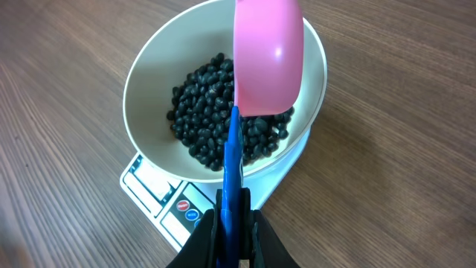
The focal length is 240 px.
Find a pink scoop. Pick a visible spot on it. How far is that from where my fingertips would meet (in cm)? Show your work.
Where the fingertips would meet: pixel (234, 222), depth ~ 9.5 cm
Pink scoop: pixel (268, 37), depth ~ 11.5 cm
Forward = object depth - fingertip depth = 11.5 - 9.5 = 2.0 cm
Right of the fingertips ~ 1.6 cm
Down from the fingertips ~ -8.1 cm
Straight-line distance = sqrt(forward**2 + right**2 + down**2) = sqrt(2.0**2 + 1.6**2 + (-8.1)**2) = 8.5 cm
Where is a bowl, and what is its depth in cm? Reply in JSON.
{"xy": [195, 36], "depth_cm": 24.1}
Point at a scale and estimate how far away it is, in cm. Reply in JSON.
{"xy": [174, 201], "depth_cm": 25.4}
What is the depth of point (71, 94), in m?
0.38
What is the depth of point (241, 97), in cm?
12.7
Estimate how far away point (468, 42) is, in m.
0.25
